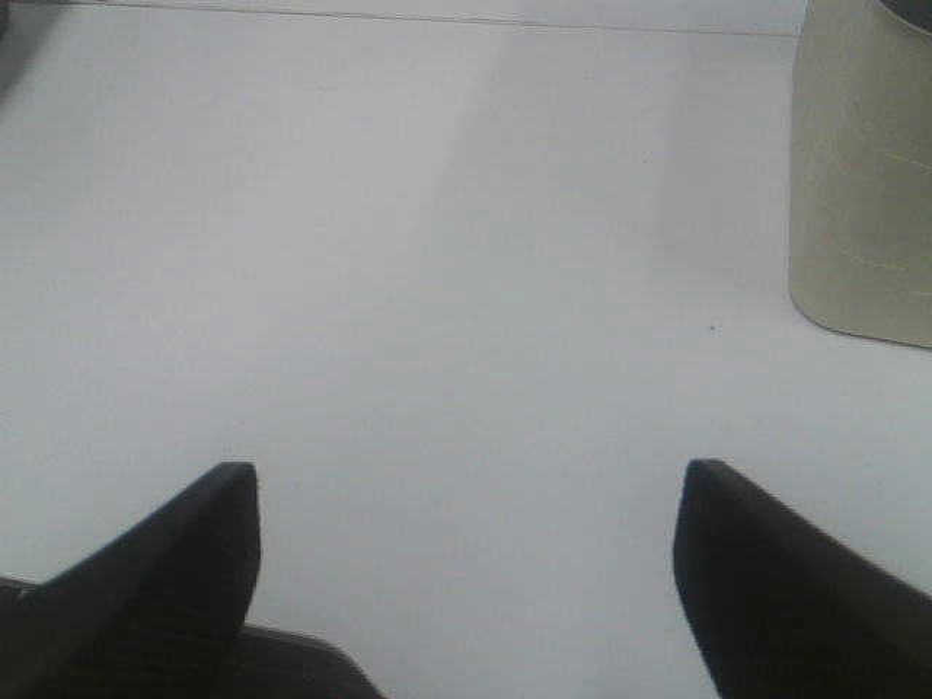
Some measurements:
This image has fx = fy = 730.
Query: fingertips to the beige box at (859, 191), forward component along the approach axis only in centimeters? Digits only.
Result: 26.6
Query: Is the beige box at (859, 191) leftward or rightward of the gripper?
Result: right
